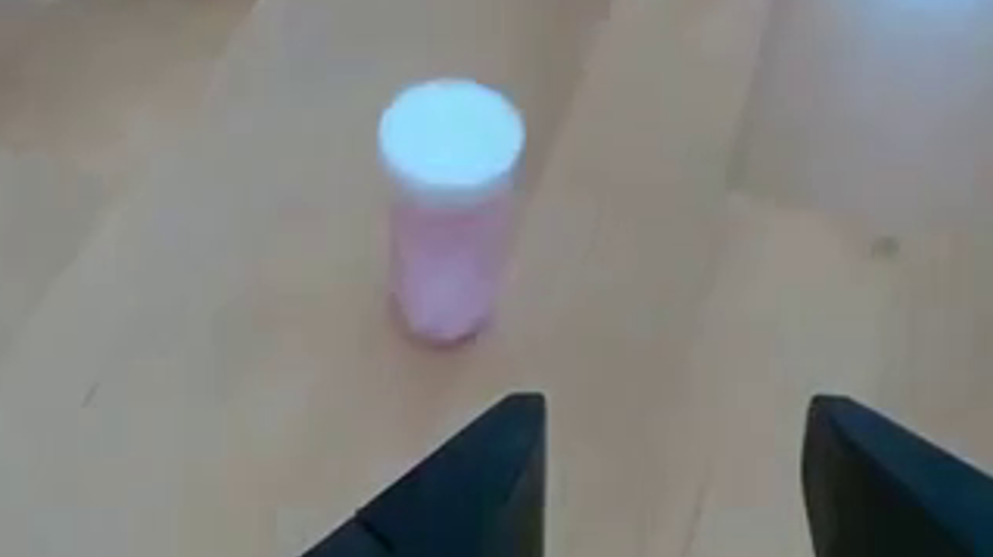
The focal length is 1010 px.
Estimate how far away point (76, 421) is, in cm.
20.8
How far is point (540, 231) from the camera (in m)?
0.25
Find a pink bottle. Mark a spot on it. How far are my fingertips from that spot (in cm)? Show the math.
Where the fingertips would meet: pixel (677, 456), depth ~ 11.0 cm
Pink bottle: pixel (446, 135), depth ~ 18.7 cm
Ahead = object depth - fingertip depth = 18.7 - 11.0 = 7.7 cm
Right of the fingertips ~ -3.6 cm
Down from the fingertips ~ -4.6 cm
Distance = sqrt(ahead**2 + right**2 + down**2) = sqrt(7.7**2 + (-3.6)**2 + (-4.6)**2) = 9.7 cm
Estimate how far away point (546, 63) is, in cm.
28.5
